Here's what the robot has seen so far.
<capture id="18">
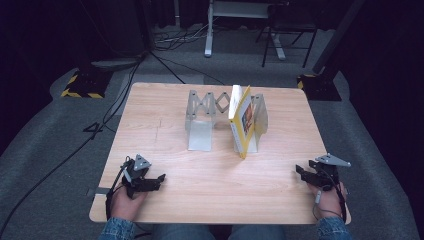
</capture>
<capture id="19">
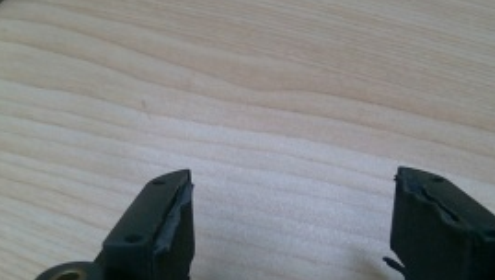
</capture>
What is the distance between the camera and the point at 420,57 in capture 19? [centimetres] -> 16.0
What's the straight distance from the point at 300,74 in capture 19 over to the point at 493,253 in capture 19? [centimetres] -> 10.5
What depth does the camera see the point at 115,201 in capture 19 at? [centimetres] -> 12.4
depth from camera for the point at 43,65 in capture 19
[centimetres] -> 16.0
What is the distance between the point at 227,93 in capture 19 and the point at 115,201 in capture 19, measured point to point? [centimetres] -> 5.6
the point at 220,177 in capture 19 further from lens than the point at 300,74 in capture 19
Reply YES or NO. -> NO.
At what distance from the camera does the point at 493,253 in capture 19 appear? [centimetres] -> 6.2
